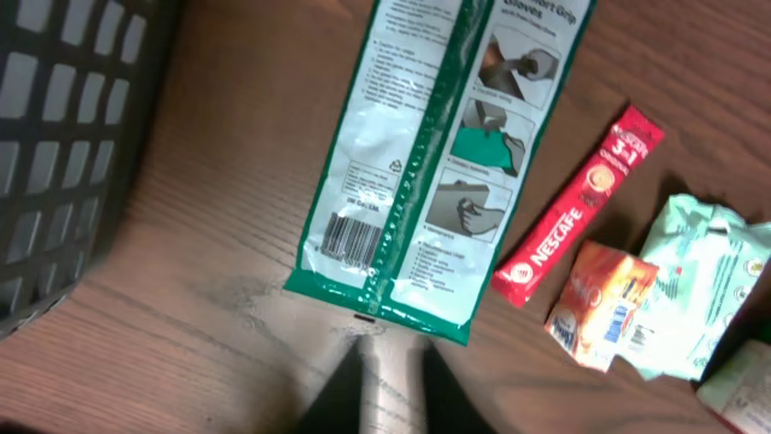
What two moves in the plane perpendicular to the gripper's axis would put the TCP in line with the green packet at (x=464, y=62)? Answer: right: 0.049 m; up: 0.051 m
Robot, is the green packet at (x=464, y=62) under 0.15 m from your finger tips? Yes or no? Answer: no
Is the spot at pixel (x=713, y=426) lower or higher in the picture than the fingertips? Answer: lower
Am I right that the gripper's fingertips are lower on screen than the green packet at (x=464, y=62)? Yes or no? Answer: yes
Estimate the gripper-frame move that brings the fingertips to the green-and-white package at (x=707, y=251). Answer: right: 0.216 m; down: 0.063 m; forward: 0.154 m
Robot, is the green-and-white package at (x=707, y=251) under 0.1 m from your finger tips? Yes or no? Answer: no
